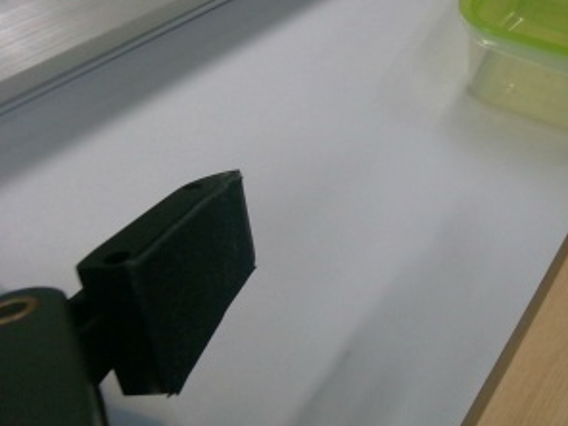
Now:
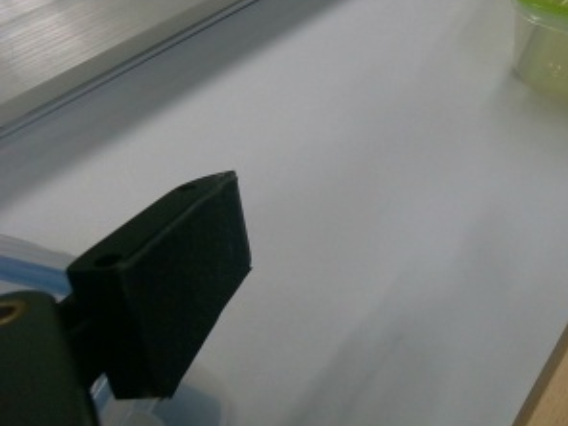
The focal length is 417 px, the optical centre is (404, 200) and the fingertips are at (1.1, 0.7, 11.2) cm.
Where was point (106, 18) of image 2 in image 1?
[53, 22]
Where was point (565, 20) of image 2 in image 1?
[514, 45]
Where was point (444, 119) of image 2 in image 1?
[401, 134]
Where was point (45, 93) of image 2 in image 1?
out of view
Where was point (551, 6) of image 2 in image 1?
[501, 31]
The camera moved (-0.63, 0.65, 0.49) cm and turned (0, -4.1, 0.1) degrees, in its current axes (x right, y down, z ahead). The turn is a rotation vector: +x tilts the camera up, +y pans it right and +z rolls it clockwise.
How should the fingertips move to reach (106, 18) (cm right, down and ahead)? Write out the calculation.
In image 1: (53, 22)
Lens distortion: small, but the shift is too small to rely on once the turn is undone
Depth by eye ≈ 23.1 cm
Right of the camera ≈ -16.7 cm
Down from the camera ≈ -10.2 cm
Offset = (right, down, depth) − fingertips = (-16.7, -10.2, 23.1) − (1.1, 0.7, 11.2) = (-17.8, -10.9, 11.9) cm
Between the fingers? no
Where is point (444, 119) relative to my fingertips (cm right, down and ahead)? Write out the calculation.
In image 1: (401, 134)
Lens distortion: small
Corrected for the turn = (401, 134) rotated by (0, 4.1, -0.1) degrees = (431, 134)
Parallax in y = 134 − 119 = 15 px
Pixels from centre = 134 − 200 = -66 px
Depth = (focal length × move down − pixels from centre × move ahead) ÷ parallax = (417 × 0.65 − (-66) × 0.49) ÷ 15 = (271.05 − (-32.34)) ÷ 15 = 303.39 ÷ 15 = 20.2 cm
Right of the camera = (x − centre x) × depth ÷ focal length = (444 − 404) × 20.2 ÷ 417 = 1.9 cm
Down from the camera = (y − centre y) × depth ÷ focal length = (119 − 200) × 20.2 ÷ 417 = -3.9 cm
Offset = (right, down, depth) − fingertips = (1.9, -3.9, 20.2) − (1.1, 0.7, 11.2) = (0.8, -4.6, 9.0) cm
Between the fingers? no
